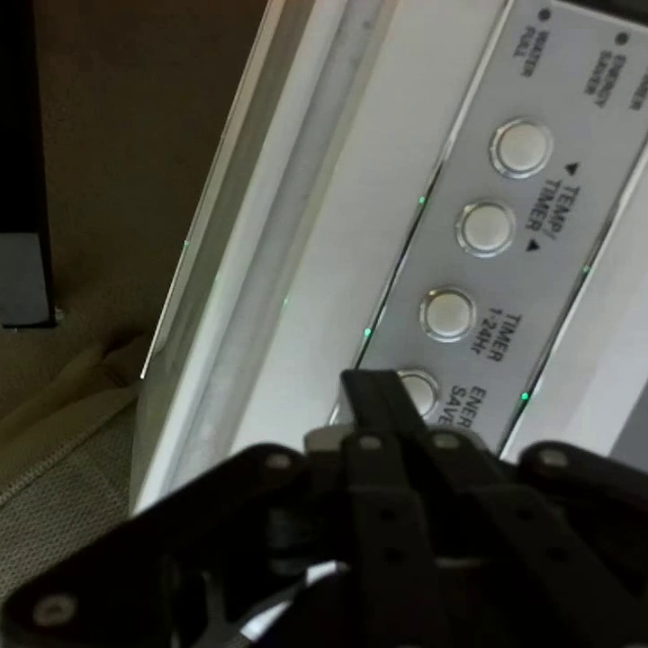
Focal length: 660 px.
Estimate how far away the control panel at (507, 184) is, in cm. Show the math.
Physical size ≈ 4.7 cm
Opposite edges: (441, 155), (608, 228)
Size in the image = √((608 − 441)² + (228 − 155)²) = 182 px
Depth = focal length × physical size ÷ size in the image = 660 × 4.7 ÷ 182 = 17.0 cm
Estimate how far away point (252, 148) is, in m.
0.225
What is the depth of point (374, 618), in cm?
7.4
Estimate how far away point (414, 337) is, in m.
0.189
